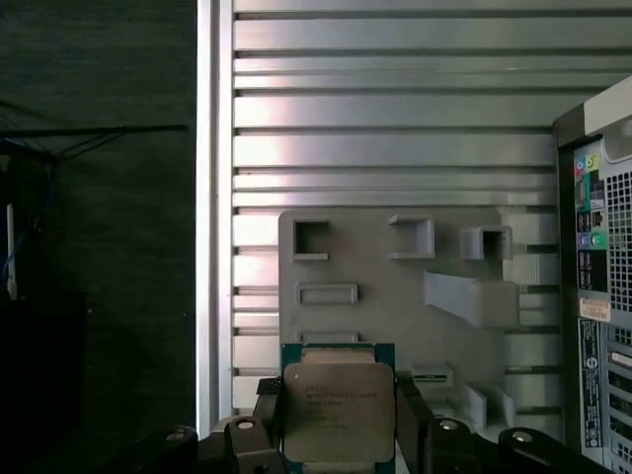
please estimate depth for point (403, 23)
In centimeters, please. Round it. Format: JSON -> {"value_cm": 39}
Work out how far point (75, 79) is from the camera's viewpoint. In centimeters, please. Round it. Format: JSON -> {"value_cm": 127}
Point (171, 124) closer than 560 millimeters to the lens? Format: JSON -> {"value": false}
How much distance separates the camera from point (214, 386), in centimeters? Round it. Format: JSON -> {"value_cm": 39}
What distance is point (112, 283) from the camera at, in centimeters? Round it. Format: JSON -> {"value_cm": 123}
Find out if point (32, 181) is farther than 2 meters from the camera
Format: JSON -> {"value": false}
